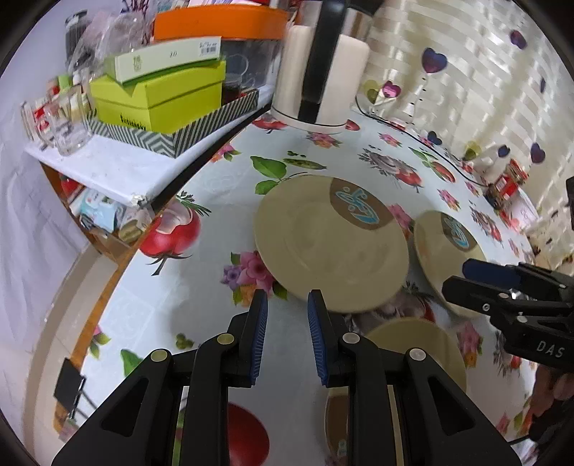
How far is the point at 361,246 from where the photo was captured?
19.9 cm

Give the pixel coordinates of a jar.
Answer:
(509, 179)

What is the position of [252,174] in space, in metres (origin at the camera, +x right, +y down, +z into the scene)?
(-0.037, -0.075, 0.243)

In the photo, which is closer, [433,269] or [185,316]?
[185,316]

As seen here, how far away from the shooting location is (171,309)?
0.482 feet

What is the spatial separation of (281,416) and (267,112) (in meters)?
0.43

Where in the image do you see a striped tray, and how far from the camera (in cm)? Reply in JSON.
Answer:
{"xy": [185, 139], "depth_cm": 24.3}

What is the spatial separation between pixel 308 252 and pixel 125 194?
21.3cm

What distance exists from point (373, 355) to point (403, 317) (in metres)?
0.13

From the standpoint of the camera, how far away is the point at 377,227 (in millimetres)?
211

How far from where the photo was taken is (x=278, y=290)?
171 mm

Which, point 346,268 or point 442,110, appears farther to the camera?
point 442,110

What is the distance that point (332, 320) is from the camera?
0.299 feet

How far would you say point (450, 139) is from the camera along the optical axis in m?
0.41

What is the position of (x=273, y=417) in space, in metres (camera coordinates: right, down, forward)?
(-0.008, 0.121, 0.115)

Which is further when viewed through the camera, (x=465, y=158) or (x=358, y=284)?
(x=465, y=158)

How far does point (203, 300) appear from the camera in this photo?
156 mm

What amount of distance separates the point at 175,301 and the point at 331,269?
0.422ft

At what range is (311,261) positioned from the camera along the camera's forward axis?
0.18m
